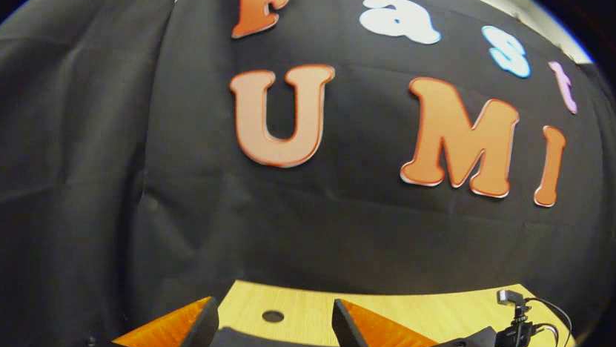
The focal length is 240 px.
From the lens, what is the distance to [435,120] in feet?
1.793

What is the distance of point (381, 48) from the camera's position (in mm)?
548

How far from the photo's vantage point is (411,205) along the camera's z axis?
588 mm

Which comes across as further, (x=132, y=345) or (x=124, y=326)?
(x=124, y=326)

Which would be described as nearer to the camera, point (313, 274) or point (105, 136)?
point (105, 136)

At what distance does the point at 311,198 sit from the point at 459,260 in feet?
1.756

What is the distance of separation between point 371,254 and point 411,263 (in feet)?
0.445

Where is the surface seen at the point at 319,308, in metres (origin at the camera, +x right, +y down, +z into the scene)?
(0.043, 0.427, 0.566)

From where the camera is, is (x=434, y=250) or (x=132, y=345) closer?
(x=132, y=345)

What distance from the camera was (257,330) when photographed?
452 mm

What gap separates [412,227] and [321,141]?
14.20 inches

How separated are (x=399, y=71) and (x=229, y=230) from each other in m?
0.707

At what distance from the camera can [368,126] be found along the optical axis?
0.575 m

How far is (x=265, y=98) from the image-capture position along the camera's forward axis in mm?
612

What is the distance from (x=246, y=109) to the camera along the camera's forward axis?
2.035 ft

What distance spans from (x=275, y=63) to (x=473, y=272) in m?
0.968

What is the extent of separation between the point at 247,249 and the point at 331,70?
0.629 meters

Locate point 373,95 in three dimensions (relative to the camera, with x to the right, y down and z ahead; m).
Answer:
(0.172, -0.230, 0.564)

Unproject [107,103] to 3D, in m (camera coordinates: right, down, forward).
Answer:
(-0.520, -0.241, 0.442)

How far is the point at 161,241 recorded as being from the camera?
0.607 m

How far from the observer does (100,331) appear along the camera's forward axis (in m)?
0.331
